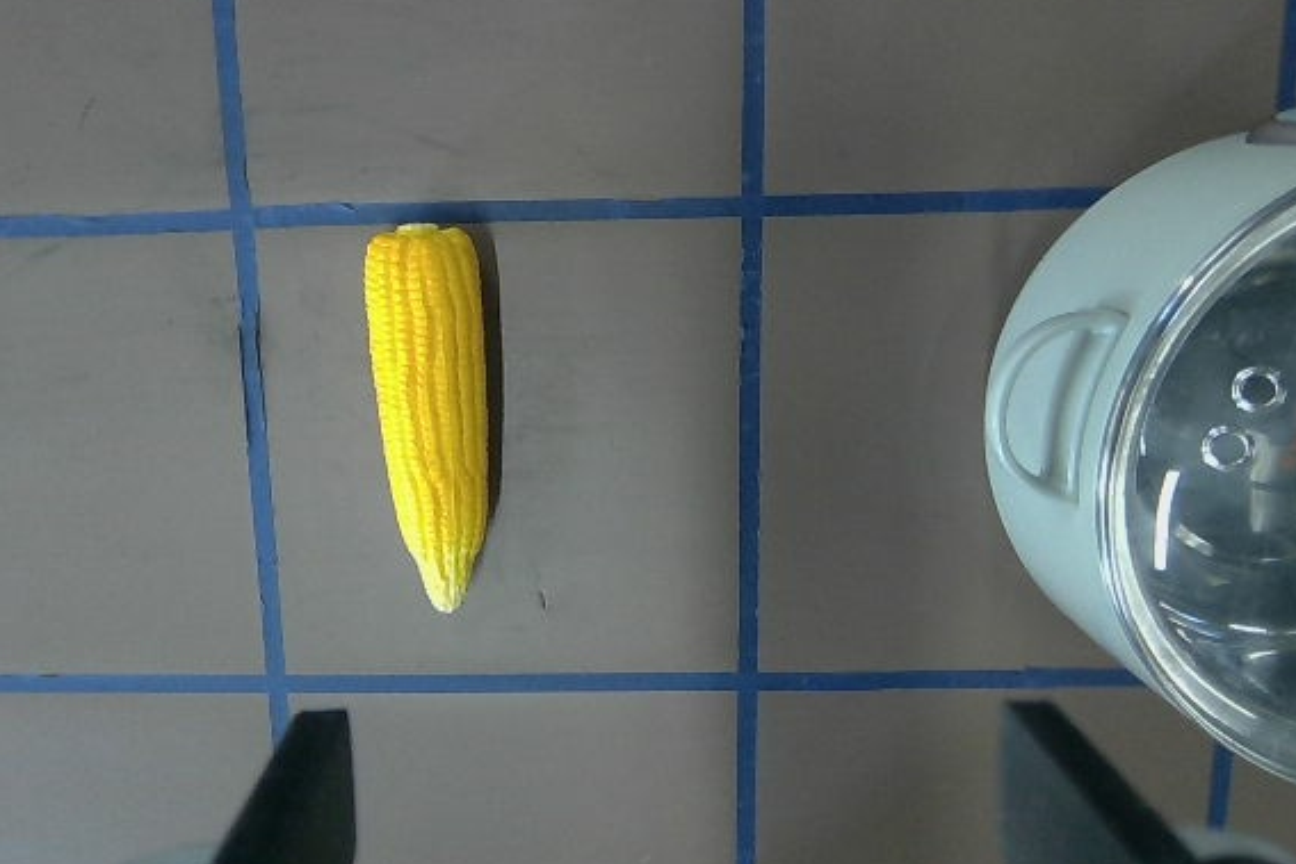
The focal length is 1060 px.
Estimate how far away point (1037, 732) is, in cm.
13.3
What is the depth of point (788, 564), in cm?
51.8
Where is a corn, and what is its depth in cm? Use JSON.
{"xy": [423, 279], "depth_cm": 45.6}
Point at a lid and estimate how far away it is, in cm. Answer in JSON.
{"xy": [1203, 484], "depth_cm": 45.5}
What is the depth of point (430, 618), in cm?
53.1
